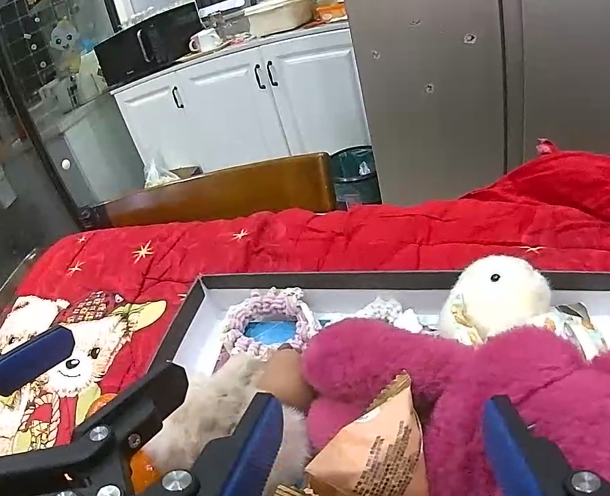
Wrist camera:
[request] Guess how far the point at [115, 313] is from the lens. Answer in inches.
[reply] Roughly 14.5 inches.
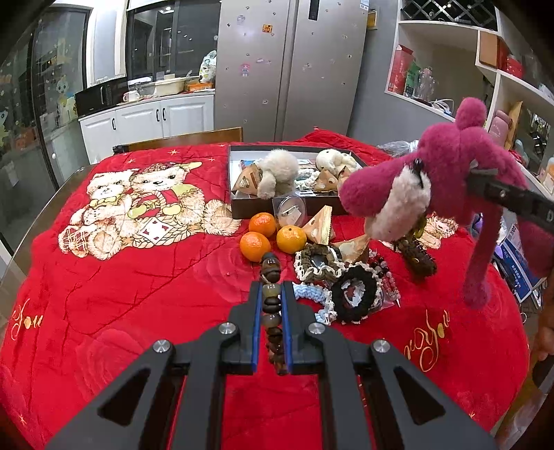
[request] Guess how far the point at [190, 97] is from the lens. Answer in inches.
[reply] Roughly 51.8 inches.
